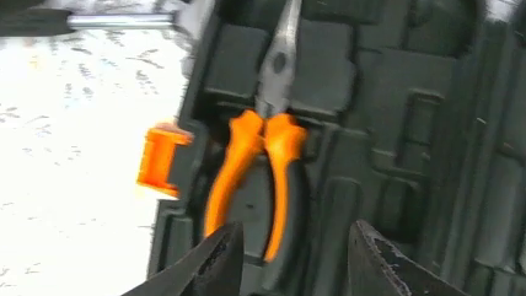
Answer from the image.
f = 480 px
Question: Given that the black case at pixel (511, 151) won't move, must the handle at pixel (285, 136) go left or right to reach it?
Answer: Right.

Question: would the gripper's fingertips end up short of the black case at pixel (511, 151) after going 1 in forward? (Y/N)
Answer: Y.

